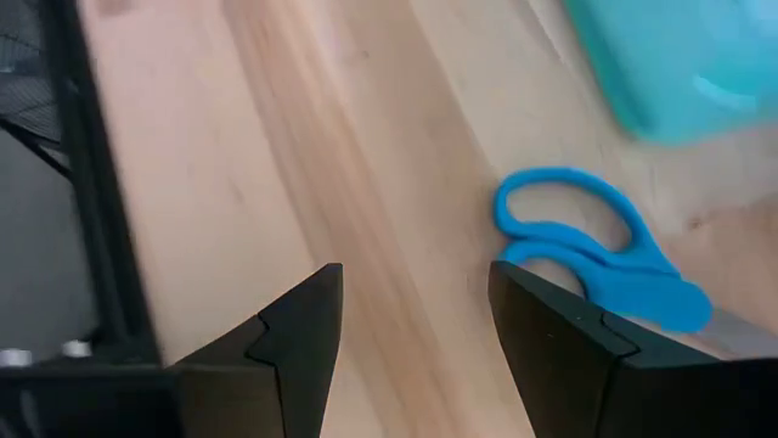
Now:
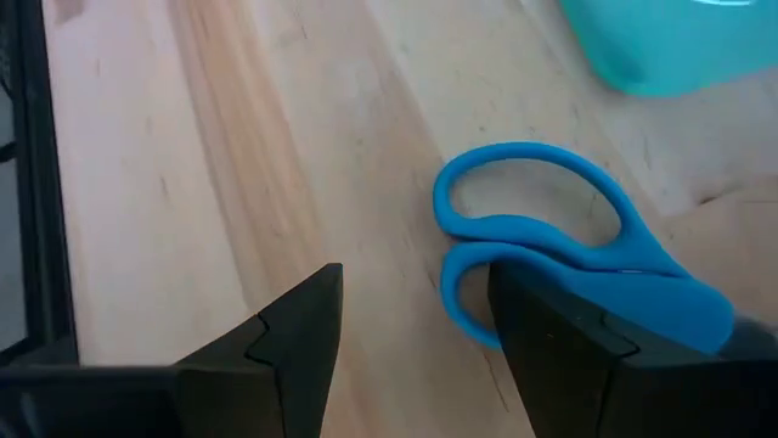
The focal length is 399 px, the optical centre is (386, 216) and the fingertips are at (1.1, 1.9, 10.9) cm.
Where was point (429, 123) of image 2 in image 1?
[483, 145]
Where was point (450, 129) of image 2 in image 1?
[501, 151]
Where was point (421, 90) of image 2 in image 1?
[475, 117]
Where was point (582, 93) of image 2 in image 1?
[605, 134]
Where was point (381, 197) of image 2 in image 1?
[444, 204]
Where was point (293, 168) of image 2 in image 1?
[364, 177]
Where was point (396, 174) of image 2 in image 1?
[457, 185]
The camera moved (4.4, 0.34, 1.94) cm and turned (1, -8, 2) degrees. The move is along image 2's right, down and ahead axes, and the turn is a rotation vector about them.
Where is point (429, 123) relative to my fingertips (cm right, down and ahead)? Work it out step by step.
In image 1: (483, 145)
Lens distortion: small
Without the rotation = (483, 145) rotated by (-1, 8, -2) degrees = (541, 145)
Shift in x = 541 - 429 = 112 px
Pixels from centre = 541 - 386 = 155 px
Depth = (focal length * move right - pixels from centre * move ahead) / shift = (399 * 4.4 - 155 * 1.94) / 112 = (1755.6 - 300.7) / 112 = 1454.9 / 112 = 13.0 cm
Right of the camera = (x - centre x) * depth / focal length = (429 - 386) * 13.0 / 399 = 1.4 cm
Down from the camera = (y - centre y) * depth / focal length = (123 - 216) * 13.0 / 399 = -3.0 cm
Offset = (right, down, depth) - fingertips = (1.4, -3.0, 13.0) - (1.1, 1.9, 10.9) = (0.3, -4.9, 2.1) cm
Between the fingers? no
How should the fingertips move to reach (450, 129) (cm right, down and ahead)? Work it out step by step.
In image 1: (501, 151)
Lens distortion: small
Without the rotation = (501, 151) rotated by (-1, 8, -2) degrees = (561, 150)
Shift in x = 561 - 450 = 111 px
Pixels from centre = 561 - 386 = 175 px
Depth = (focal length * move right - pixels from centre * move ahead) / shift = (399 * 4.4 - 175 * 1.94) / 111 = (1755.6 - 339.5) / 111 = 1416.1 / 111 = 12.8 cm
Right of the camera = (x - centre x) * depth / focal length = (450 - 386) * 12.8 / 399 = 2.1 cm
Down from the camera = (y - centre y) * depth / focal length = (129 - 216) * 12.8 / 399 = -2.8 cm
Offset = (right, down, depth) - fingertips = (2.1, -2.8, 12.8) - (1.1, 1.9, 10.9) = (1.0, -4.7, 1.9) cm
Between the fingers? no
